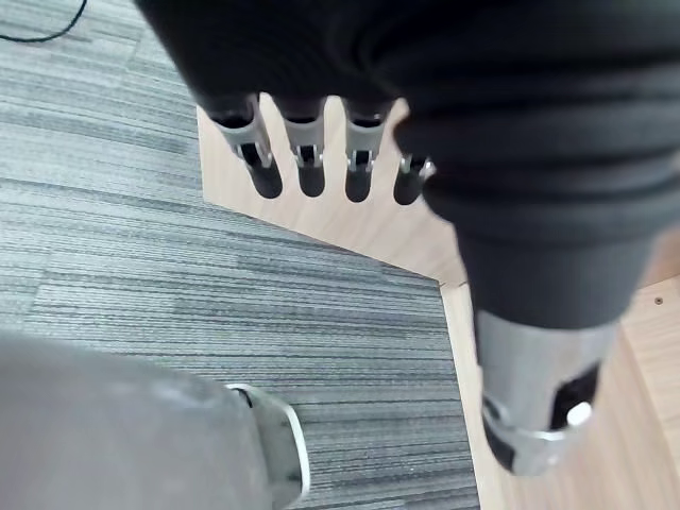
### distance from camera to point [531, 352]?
From where the picture was taken, point [531, 352] is about 4.8 centimeters away.

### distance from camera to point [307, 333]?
From where the picture was taken, point [307, 333] is about 46.5 centimeters away.

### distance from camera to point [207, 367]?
From where the picture was taken, point [207, 367] is about 40.4 centimeters away.

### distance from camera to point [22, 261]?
From where the picture was taken, point [22, 261] is about 38.6 centimeters away.

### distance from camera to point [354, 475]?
From where the picture was taken, point [354, 475] is about 40.8 centimeters away.

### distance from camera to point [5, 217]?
From where the picture was taken, point [5, 217] is about 40.0 centimeters away.

